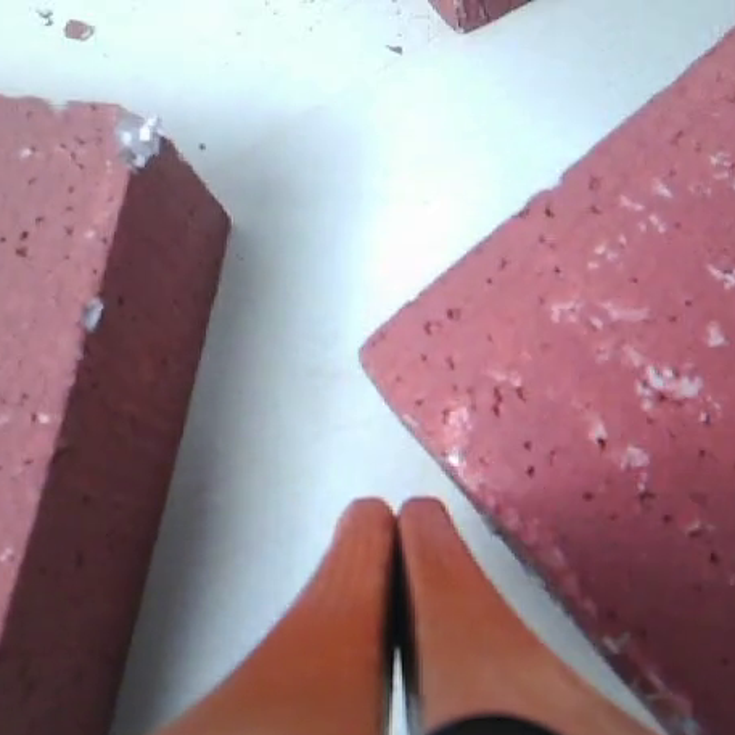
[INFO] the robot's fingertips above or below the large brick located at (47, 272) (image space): Below.
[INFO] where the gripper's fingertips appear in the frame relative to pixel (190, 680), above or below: Above.
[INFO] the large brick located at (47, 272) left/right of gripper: Left.
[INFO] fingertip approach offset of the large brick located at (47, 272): 1.2 inches.
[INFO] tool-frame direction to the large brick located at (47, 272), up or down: Up.
